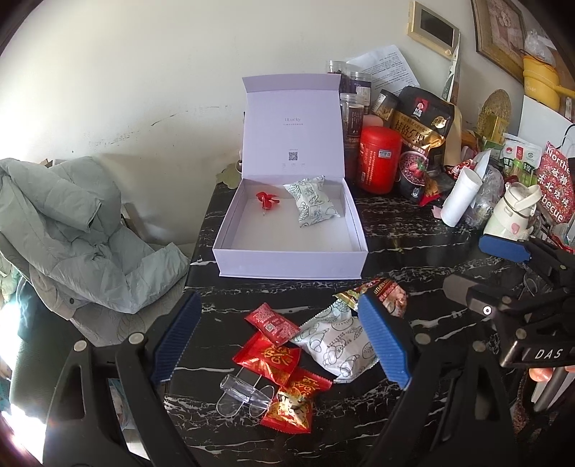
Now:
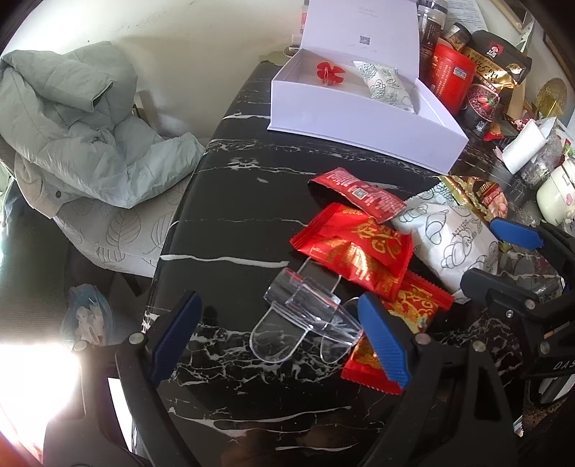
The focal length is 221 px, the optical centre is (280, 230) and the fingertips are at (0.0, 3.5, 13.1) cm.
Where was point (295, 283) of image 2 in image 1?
[233, 381]
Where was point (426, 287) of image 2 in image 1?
[312, 377]
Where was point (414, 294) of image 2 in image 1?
[300, 383]
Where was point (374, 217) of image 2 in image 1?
[274, 343]
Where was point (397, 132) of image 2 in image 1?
[305, 265]
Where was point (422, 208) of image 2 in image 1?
[315, 327]
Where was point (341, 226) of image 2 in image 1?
[259, 349]
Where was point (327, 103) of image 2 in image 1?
[250, 258]
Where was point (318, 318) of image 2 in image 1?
[247, 397]
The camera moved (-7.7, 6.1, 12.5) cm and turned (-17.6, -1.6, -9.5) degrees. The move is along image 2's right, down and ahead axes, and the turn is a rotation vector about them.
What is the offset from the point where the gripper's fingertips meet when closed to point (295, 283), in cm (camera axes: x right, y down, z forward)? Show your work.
Match in image 1: (233, 381)
Lens distortion: too large to triangulate
Estimated depth ≈ 12.6 cm
Right of the camera = (x − centre x) × depth ÷ focal length = (295 − 280) × 12.6 ÷ 221 = 0.9 cm
Down from the camera = (y − centre y) × depth ÷ focal length = (283 − 230) × 12.6 ÷ 221 = 3.0 cm
Offset = (right, down, depth) − fingertips = (0.9, 3.0, 12.6) − (0.0, 3.5, 13.1) = (0.9, -0.5, -0.5) cm
Would the fingertips close on that exact spot? yes
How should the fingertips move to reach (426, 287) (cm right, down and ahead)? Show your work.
Match in image 1: (312, 377)
Lens distortion: too large to triangulate
Estimated depth ≈ 11.9 cm
Right of the camera ≈ 9.6 cm
Down from the camera ≈ 3.8 cm
Offset = (right, down, depth) − fingertips = (9.6, 3.8, 11.9) − (0.0, 3.5, 13.1) = (9.6, 0.3, -1.2) cm
Would the fingertips close on that exact spot? no
